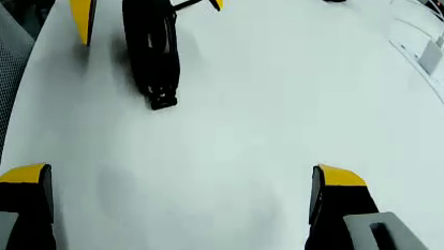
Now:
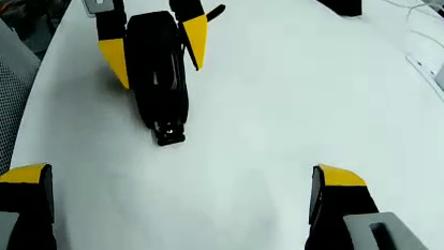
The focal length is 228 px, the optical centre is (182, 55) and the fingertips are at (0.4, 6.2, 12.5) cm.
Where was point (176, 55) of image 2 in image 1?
[169, 22]
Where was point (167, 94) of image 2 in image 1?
[161, 58]
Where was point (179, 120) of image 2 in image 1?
[171, 85]
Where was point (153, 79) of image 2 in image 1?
[148, 42]
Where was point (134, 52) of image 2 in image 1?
[130, 17]
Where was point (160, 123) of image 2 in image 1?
[153, 88]
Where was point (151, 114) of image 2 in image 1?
[145, 77]
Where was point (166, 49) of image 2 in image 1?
[160, 17]
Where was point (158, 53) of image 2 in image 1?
[153, 19]
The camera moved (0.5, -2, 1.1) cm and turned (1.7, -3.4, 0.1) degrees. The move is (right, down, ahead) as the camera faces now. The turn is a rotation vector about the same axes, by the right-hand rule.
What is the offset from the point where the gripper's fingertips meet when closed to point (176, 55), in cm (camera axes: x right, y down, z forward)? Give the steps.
Same point in image 1: (169, 22)
Lens distortion: small
With the camera's turn undone = (169, 22) rotated by (-1.7, 3.4, -0.1) degrees = (183, 29)
Disparity in y = 29 - 55 = -26 px
Pixels from centre = 29 - 55 = -26 px
Depth = (focal length * move down - pixels from centre * move ahead) / disparity = (228 * (-2) - (-26) * 1.1) / (-26) = (-456 - (-28.6)) / (-26) = -427.4 / (-26) = 16.4 cm
Right of the camera = (x - centre x) * depth / focal length = (176 - 182) * 16.4 / 228 = -0.4 cm
Down from the camera = (y - centre y) * depth / focal length = (55 - 55) * 16.4 / 228 = 0.0 cm
Offset = (right, down, depth) - fingertips = (-0.4, 0.0, 16.4) - (0.4, 6.2, 12.5) = (-0.8, -6.2, 3.9) cm
Would closing now pinch that exact spot? no
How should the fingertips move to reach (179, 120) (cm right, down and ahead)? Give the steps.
Same point in image 1: (171, 85)
Lens distortion: small
With the camera's turn undone = (171, 85) rotated by (-1.7, 3.4, -0.1) degrees = (185, 92)
Disparity in y = 92 - 120 = -28 px
Pixels from centre = 92 - 55 = 37 px
Depth = (focal length * move down - pixels from centre * move ahead) / disparity = (228 * (-2) - 37 * 1.1) / (-28) = (-456 - 40.7) / (-28) = -496.7 / (-28) = 17.7 cm
Right of the camera = (x - centre x) * depth / focal length = (179 - 182) * 17.7 / 228 = -0.2 cm
Down from the camera = (y - centre y) * depth / focal length = (120 - 55) * 17.7 / 228 = 5.0 cm
Offset = (right, down, depth) - fingertips = (-0.2, 5.0, 17.7) - (0.4, 6.2, 12.5) = (-0.6, -1.2, 5.2) cm
Would closing now pinch that exact spot? no
